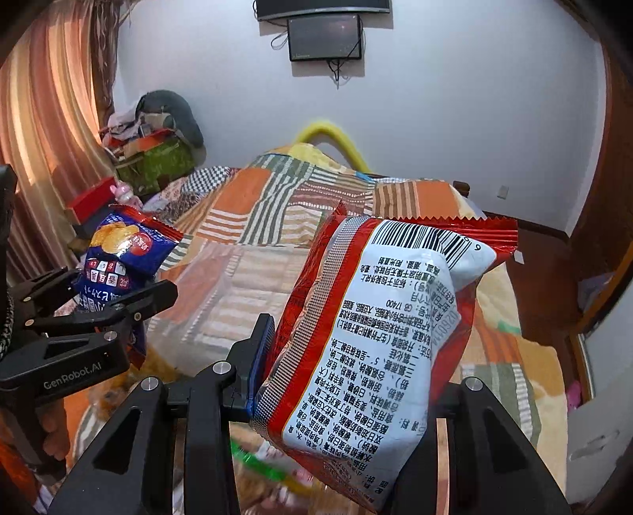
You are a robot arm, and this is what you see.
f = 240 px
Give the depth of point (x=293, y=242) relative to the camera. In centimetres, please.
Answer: 50.0 cm, roughly.
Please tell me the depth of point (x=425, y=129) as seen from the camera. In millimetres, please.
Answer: Approximately 1165 mm.
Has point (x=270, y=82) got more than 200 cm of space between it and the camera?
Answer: no
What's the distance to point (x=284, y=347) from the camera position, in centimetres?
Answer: Estimated at 8.3 cm.
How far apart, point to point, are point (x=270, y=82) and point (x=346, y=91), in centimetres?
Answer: About 45.8 cm apart.
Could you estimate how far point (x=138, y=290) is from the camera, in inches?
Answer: It's about 4.5 in away.
